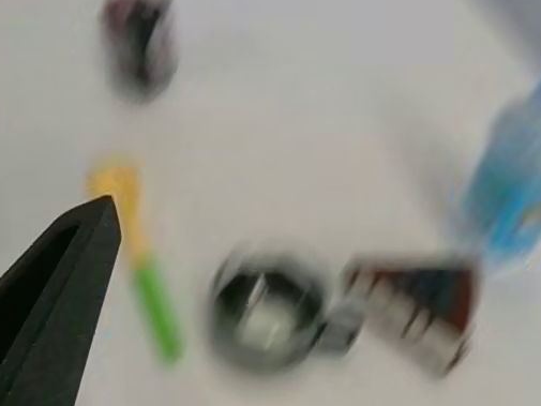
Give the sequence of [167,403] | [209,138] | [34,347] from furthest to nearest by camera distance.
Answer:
[209,138], [167,403], [34,347]

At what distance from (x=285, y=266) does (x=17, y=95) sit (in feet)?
0.995

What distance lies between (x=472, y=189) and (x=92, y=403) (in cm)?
31.5

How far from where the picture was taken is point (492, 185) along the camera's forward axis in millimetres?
502

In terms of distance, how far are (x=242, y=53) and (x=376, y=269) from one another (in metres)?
0.317

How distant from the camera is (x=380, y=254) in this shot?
566 millimetres

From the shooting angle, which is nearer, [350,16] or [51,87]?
[51,87]

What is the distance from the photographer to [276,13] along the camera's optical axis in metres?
0.769

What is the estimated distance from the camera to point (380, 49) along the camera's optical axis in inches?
29.60

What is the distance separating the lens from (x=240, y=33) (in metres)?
0.737

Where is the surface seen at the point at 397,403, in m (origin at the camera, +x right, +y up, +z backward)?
(0.091, -0.142, -0.482)

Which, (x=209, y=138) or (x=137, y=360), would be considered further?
(x=209, y=138)

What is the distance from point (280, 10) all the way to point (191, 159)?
25.1cm

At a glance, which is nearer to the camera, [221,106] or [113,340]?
[113,340]

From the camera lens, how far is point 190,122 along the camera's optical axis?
0.640 meters

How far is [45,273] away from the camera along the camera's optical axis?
0.351 feet

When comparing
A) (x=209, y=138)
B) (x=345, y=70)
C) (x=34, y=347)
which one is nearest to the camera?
(x=34, y=347)

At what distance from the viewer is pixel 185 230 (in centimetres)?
56.0

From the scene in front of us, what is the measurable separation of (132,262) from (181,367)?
9.4 cm

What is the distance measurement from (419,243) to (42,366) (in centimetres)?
50.9

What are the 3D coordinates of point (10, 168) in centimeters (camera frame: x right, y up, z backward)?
(-20.8, 2.7, -58.2)

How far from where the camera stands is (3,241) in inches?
21.07

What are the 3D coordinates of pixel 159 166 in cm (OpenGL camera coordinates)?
(-9.2, 3.0, -60.0)
